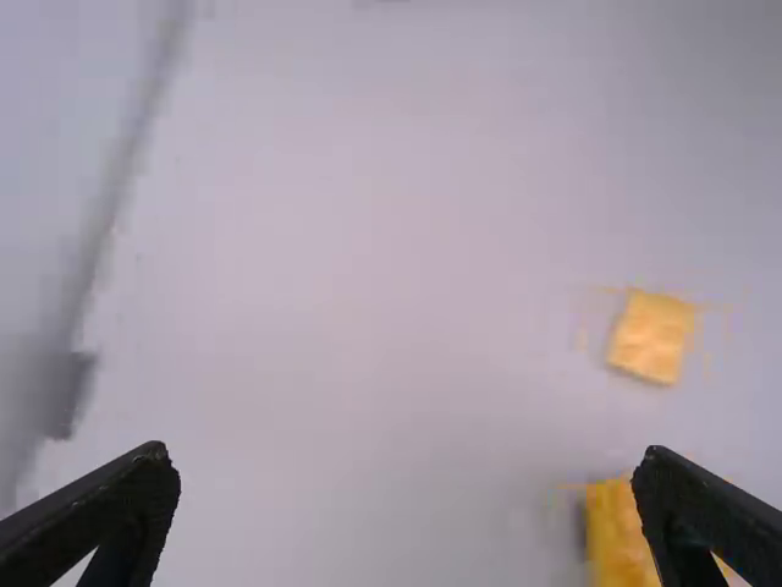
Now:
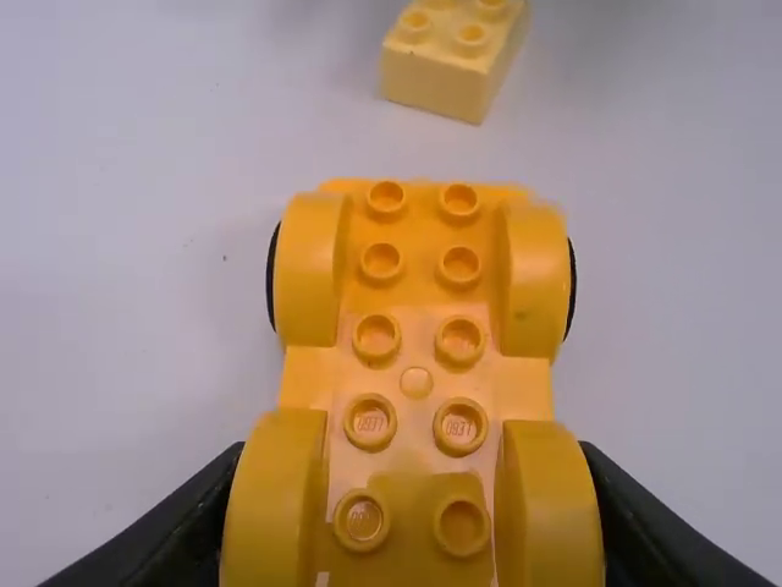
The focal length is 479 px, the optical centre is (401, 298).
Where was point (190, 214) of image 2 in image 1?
[471, 450]
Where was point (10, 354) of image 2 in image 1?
[403, 529]
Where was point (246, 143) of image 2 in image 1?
[493, 400]
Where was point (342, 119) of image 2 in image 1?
[547, 382]
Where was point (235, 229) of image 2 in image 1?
[498, 460]
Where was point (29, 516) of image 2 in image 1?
out of view
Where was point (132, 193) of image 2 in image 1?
[436, 434]
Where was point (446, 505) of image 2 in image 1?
out of view
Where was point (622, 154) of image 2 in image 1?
[727, 411]
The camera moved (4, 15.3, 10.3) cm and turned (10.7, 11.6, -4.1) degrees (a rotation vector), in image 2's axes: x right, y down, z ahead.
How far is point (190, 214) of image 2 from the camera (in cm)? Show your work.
Match in image 1: (471, 450)
Lens distortion: small
Corrected for the turn = (471, 450) rotated by (-10.7, -11.6, 4.1) degrees = (360, 556)
Disparity in y = 556 - 214 = 342 px
Pixels from centre = 556 - 298 = 258 px
Depth = (focal length * move down - pixels from centre * move ahead) / disparity = (479 * 15.3 - 258 * 10.3) / 342 = (7328.7 - 2657.4) / 342 = 4671.3 / 342 = 13.7 cm
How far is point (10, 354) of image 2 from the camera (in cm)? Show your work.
Match in image 1: (403, 529)
Lens distortion: small
Corrected for the turn = (403, 529) rotated by (-10.7, -11.6, 4.1) degrees = (276, 656)
Disparity in y = 656 - 354 = 302 px
Pixels from centre = 656 - 298 = 358 px
Depth = (focal length * move down - pixels from centre * move ahead) / disparity = (479 * 15.3 - 358 * 10.3) / 302 = (7328.7 - 3687.4) / 302 = 3641.3 / 302 = 12.1 cm
